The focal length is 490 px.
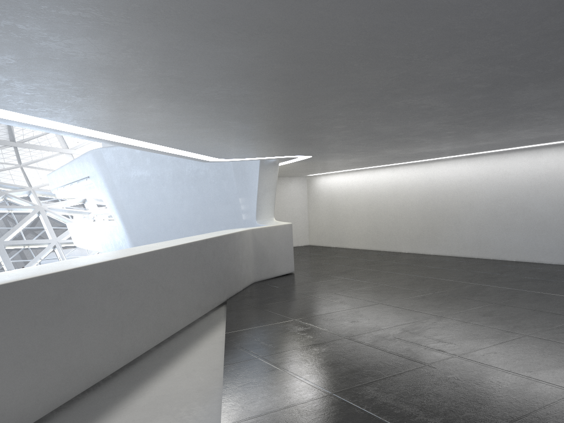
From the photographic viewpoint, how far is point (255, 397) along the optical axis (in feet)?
19.9

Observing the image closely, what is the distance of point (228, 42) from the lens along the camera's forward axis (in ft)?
14.6

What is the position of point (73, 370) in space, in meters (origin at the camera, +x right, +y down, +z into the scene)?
(-2.74, 2.09, 6.42)

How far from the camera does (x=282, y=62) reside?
17.0ft

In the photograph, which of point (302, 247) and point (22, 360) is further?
point (302, 247)

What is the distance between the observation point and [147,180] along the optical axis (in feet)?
77.8

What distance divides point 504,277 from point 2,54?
1331 centimetres

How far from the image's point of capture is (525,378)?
6266mm

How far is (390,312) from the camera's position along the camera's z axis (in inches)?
406

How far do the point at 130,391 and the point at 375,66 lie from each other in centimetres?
535

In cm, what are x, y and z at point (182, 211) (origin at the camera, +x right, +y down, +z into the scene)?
(-462, -1, 2258)

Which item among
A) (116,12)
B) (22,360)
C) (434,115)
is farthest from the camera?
(434,115)

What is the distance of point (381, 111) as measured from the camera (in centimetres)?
857

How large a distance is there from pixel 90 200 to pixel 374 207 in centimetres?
3833

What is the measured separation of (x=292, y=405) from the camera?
577 centimetres

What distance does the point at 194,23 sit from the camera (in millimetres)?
3964

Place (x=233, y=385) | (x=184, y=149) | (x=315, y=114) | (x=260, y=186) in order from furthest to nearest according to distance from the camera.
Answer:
1. (x=260, y=186)
2. (x=184, y=149)
3. (x=315, y=114)
4. (x=233, y=385)

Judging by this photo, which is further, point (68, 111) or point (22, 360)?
point (68, 111)

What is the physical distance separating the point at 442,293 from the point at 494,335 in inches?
147

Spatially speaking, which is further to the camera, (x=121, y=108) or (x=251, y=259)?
(x=251, y=259)

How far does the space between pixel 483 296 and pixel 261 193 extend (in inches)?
352

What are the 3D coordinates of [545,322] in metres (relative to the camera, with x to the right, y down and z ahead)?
(4.81, 2.02, 8.91)

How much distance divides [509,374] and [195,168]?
17545 mm
